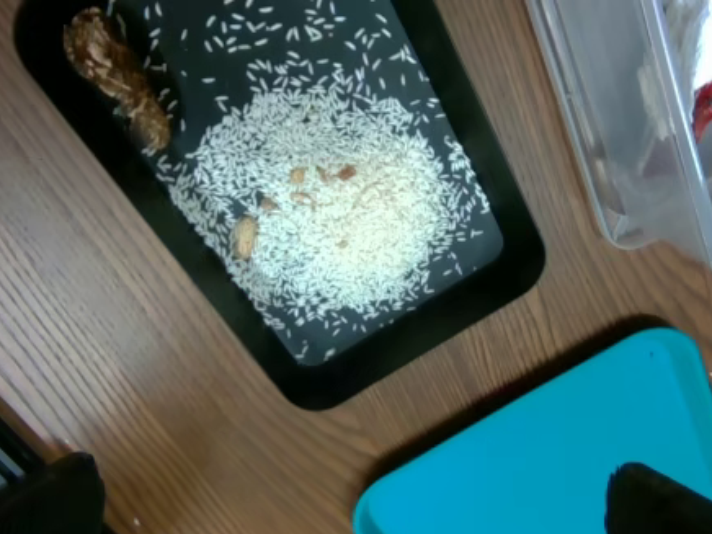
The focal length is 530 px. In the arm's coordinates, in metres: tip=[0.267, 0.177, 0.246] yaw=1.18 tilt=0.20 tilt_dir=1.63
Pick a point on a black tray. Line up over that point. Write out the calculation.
Black tray: at (317, 386)
Spot straight below the gripper: (285, 206)
Error right in the image ~ 0.016 m
Error up in the image ~ -0.123 m
Image right, in the arm's axes = (cos(yaw), sin(yaw)) = (cos(1.18), sin(1.18)) = (0.381, 0.925)
Image up, in the arm's axes = (-sin(yaw), cos(yaw)) = (-0.925, 0.381)
Move = error right * image right + error up * image up = 0.016 * (0.381, 0.925) + (-0.123) * (-0.925, 0.381) = (0.120, -0.032) m
Goal = tip + move = (0.267, 0.177) + (0.120, -0.032) = (0.387, 0.145) m
Length of the move = sqrt(0.120**2 + (-0.032)**2) = 0.124 m
Lined up before the move (within 0.02 m)? 0.124 >= 0.02, so no
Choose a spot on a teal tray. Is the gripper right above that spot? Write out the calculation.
Teal tray: at (480, 516)
Spot straight below the gripper: (285, 206)
Error right in the image ~ 0.154 m
Error up in the image ~ -0.272 m
Image right, in the arm's axes = (cos(yaw), sin(yaw)) = (cos(1.18), sin(1.18)) = (0.381, 0.925)
Image up, in the arm's axes = (-sin(yaw), cos(yaw)) = (-0.925, 0.381)
Move = error right * image right + error up * image up = 0.154 * (0.381, 0.925) + (-0.272) * (-0.925, 0.381) = (0.310, 0.039) m
Goal = tip + move = (0.267, 0.177) + (0.310, 0.039) = (0.577, 0.216) m
Length of the move = sqrt(0.310**2 + 0.039**2) = 0.312 m
Lined up (within 0.02 m)? 0.312 >= 0.02, so no
